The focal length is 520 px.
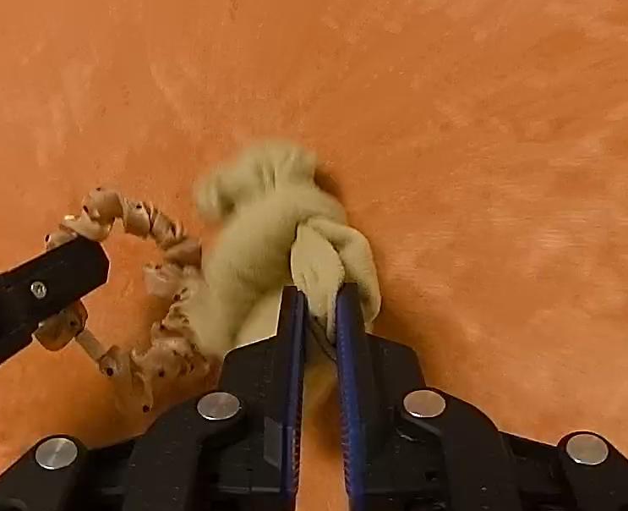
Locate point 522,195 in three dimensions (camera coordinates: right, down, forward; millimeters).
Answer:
(76, -20, 179)

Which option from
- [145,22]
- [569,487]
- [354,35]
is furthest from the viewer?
[145,22]

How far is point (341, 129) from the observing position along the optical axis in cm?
21.9

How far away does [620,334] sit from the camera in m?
0.148

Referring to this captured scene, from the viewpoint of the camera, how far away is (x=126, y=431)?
0.647 feet

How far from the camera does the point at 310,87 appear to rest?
23.5 centimetres

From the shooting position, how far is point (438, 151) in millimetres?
198

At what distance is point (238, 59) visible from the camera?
0.856ft

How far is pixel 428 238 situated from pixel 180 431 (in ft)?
0.427

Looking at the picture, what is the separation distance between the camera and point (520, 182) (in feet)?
0.594

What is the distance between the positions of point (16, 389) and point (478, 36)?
277 mm

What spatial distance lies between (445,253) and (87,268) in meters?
0.123

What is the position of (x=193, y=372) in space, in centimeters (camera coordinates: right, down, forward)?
(-4.4, 4.4, 18.6)

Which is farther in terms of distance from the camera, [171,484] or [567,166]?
[567,166]

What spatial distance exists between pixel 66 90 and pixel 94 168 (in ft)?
0.293

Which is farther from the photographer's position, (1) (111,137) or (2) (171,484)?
(1) (111,137)

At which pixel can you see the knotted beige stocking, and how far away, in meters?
(268, 233), 0.155 meters

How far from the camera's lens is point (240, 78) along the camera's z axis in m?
0.254

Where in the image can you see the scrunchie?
(141,283)
